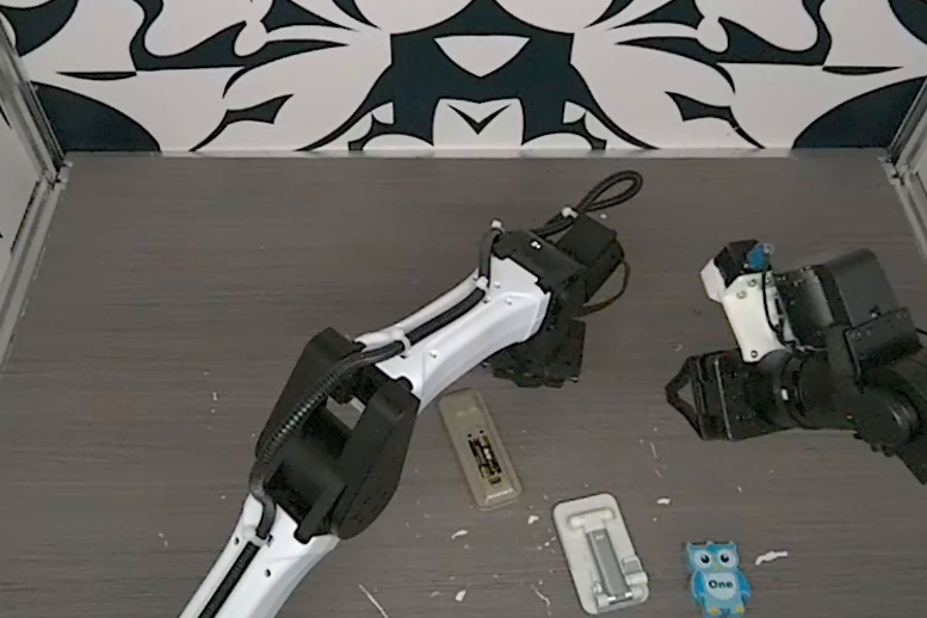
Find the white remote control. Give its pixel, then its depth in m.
(492, 475), 0.919 m
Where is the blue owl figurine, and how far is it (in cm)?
(717, 582), 84.9 cm
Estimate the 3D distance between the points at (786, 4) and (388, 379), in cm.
77.4
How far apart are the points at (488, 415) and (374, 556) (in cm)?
18.8
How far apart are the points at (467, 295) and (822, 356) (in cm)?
25.9
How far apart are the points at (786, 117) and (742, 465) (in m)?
0.52
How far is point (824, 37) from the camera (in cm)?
114.1
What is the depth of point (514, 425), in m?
0.96
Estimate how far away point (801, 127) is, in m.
1.25
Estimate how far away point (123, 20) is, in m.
1.11
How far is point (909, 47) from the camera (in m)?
1.15
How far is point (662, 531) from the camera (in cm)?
90.2
